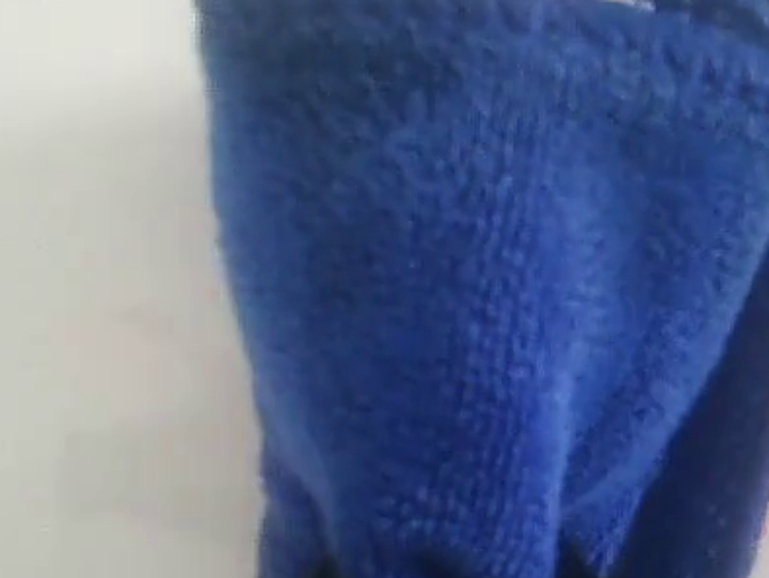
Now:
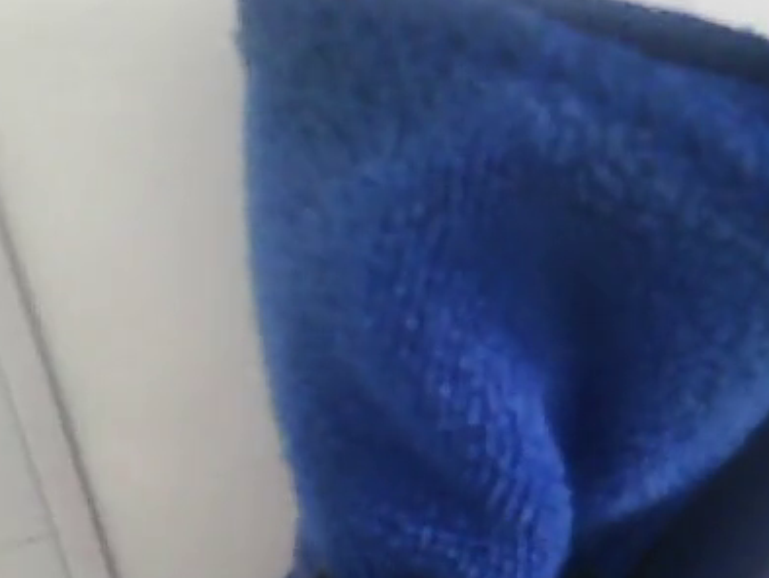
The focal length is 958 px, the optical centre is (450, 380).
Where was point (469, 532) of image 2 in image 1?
moved
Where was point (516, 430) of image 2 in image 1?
moved
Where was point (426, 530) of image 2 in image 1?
moved
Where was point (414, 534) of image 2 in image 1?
moved
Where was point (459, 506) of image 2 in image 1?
moved
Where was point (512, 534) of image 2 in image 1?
moved
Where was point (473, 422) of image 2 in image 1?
moved
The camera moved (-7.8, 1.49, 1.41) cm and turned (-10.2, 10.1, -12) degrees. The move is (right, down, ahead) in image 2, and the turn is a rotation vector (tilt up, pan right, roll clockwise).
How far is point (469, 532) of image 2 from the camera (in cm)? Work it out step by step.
Match in image 1: it moved, so can't triangulate
Depth ≈ 9.8 cm
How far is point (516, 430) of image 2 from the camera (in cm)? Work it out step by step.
Match in image 1: it moved, so can't triangulate
Depth ≈ 9.8 cm
